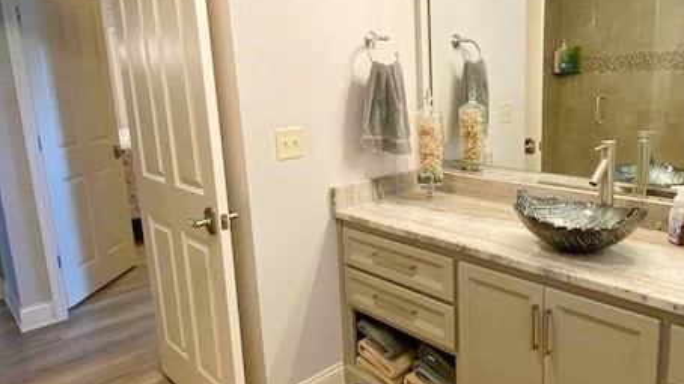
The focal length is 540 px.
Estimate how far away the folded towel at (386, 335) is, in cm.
230.9
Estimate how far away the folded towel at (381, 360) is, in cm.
223.4
